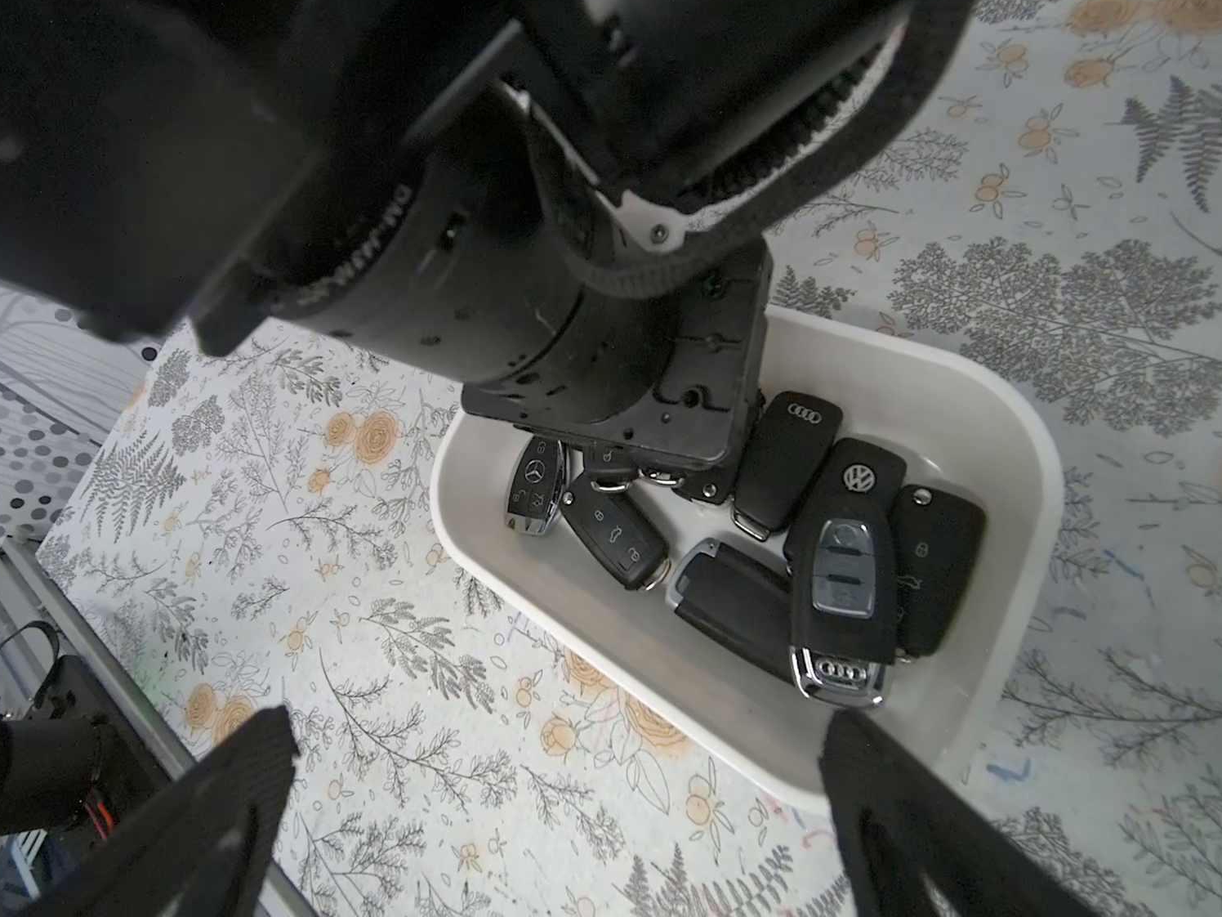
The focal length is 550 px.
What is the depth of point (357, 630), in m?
0.36
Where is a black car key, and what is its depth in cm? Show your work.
Location: (937, 523)
Opposite edges: (902, 651), (945, 492)
Size in pixels = sqrt((945 - 902)^2 + (651 - 492)^2) = 165 px
Real size ≈ 6.6 cm
Depth = focal length * real size / size in pixels = 550 * 6.6 / 165 = 22.0 cm
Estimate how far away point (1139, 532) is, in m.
0.22
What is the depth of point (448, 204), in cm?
9.1
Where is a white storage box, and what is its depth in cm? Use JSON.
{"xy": [920, 400], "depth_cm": 23.2}
